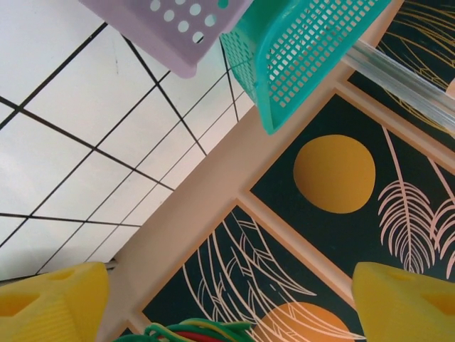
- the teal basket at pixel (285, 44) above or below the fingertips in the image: above
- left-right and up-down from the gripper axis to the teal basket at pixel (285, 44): 3.6 inches right and 2.2 inches up
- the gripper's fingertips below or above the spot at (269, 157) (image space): below
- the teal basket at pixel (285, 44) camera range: 17.5 inches
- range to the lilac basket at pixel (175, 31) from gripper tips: 7.2 inches
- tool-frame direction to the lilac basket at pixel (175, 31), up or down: up
